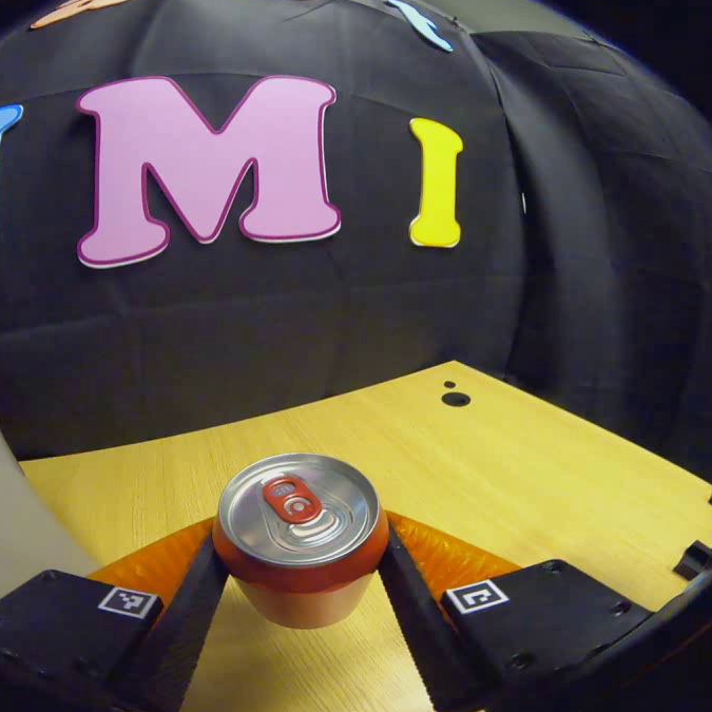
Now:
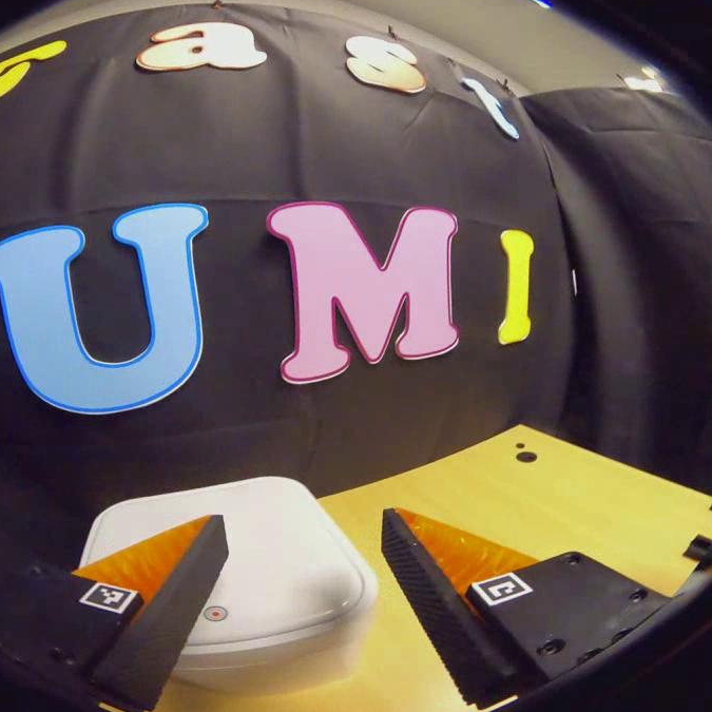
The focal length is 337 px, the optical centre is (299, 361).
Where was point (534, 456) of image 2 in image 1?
[466, 398]
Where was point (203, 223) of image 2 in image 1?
[16, 116]
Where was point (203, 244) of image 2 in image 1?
[14, 136]
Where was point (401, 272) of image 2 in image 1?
[246, 137]
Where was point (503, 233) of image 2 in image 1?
[414, 120]
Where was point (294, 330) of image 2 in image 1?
[93, 204]
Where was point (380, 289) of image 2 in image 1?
[213, 155]
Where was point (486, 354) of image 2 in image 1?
[396, 261]
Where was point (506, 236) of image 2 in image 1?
[419, 123]
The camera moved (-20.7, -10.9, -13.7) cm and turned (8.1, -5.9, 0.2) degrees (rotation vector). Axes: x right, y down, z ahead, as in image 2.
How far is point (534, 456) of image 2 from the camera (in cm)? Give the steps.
Same point in image 1: (466, 398)
Lens distortion: too large to triangulate
Depth by eye ≈ 66.9 cm
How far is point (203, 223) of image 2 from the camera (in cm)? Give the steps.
Same point in image 1: (16, 116)
Lens distortion: too large to triangulate
Depth by eye ≈ 41.9 cm
